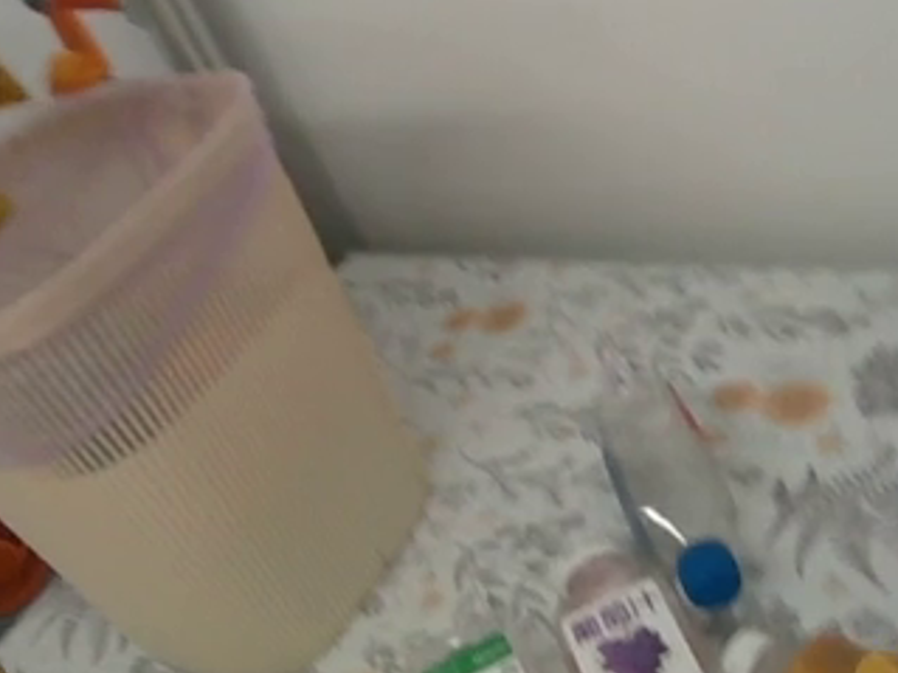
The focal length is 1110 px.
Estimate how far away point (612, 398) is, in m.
0.747
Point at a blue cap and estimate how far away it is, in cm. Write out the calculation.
Pixel: (707, 567)
Opposite edges: (692, 542), (725, 608)
Span in pixels = sqrt((725 - 692)**2 + (608 - 542)**2) = 74 px
Real span ~ 3.6 cm
Distance = focal length * real span / span in pixels = 1110 * 3.6 / 74 = 54.0 cm
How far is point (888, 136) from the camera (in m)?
0.724
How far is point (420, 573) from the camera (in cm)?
69.4
